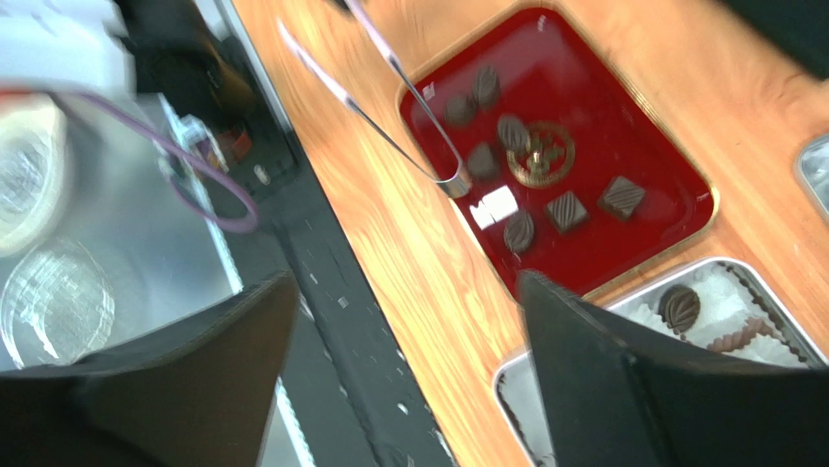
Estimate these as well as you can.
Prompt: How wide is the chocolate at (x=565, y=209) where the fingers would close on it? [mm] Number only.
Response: 26

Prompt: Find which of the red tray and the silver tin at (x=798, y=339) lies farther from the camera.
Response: red tray

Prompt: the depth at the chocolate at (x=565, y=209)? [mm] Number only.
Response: 326

